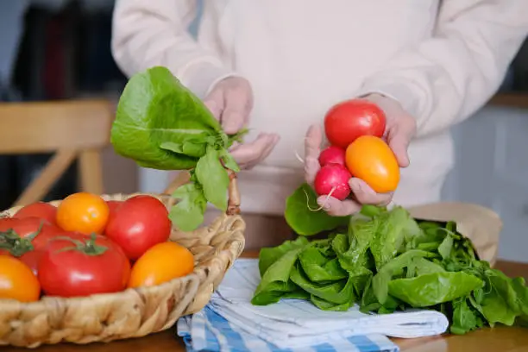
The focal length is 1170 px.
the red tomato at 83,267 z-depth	108 centimetres
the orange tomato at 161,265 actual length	7 centimetres
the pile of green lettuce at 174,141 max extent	16 centimetres
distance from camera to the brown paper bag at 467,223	134 centimetres
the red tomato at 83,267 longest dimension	8 centimetres
